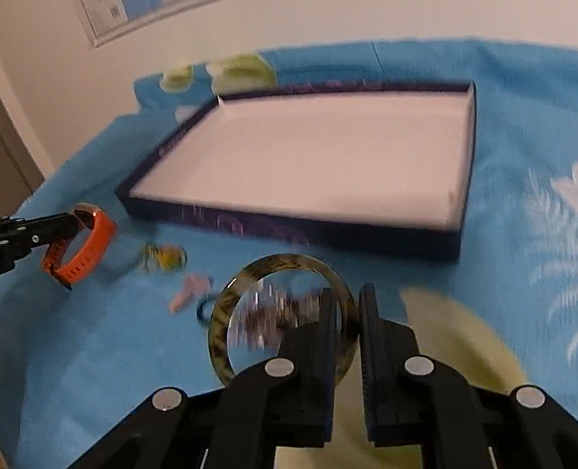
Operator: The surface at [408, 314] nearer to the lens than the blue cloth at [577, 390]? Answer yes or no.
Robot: No
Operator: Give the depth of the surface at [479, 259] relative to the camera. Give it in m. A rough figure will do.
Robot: Its depth is about 0.19 metres.
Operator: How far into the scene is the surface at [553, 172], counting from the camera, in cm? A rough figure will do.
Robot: Looks like 21 centimetres.
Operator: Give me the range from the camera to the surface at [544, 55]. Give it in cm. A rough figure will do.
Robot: Roughly 27 centimetres from the viewpoint.
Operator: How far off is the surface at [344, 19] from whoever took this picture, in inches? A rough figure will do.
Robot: The surface at [344, 19] sits about 15 inches away.
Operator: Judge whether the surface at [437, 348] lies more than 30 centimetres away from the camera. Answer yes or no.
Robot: No
